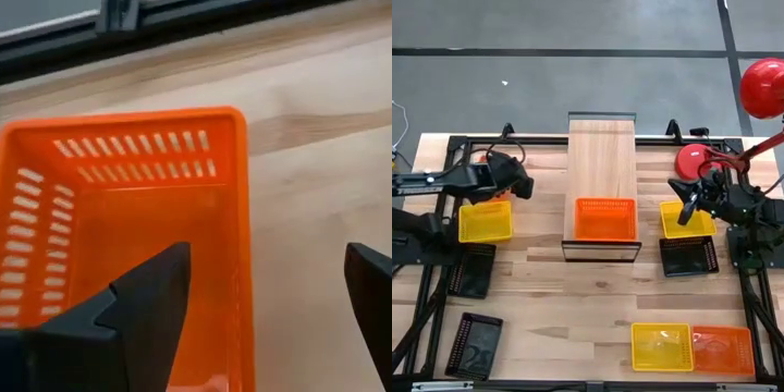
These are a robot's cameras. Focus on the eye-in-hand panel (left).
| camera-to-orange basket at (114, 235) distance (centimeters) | 19.9 |
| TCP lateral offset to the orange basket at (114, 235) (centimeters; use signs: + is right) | -8.2 |
